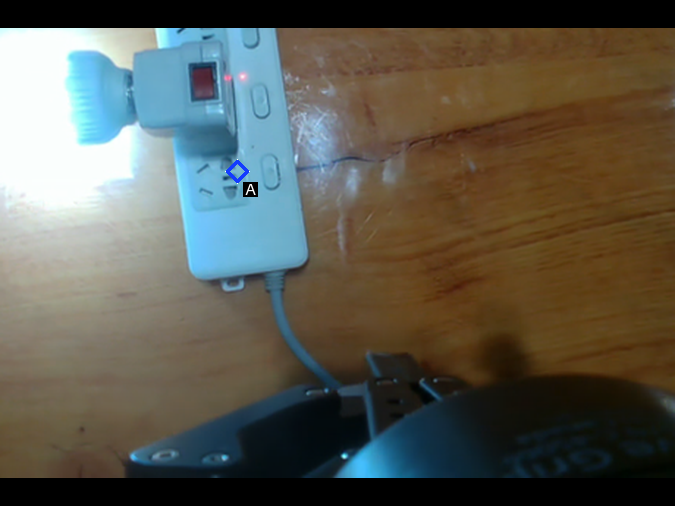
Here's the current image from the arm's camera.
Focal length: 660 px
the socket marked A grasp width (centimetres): 3.2
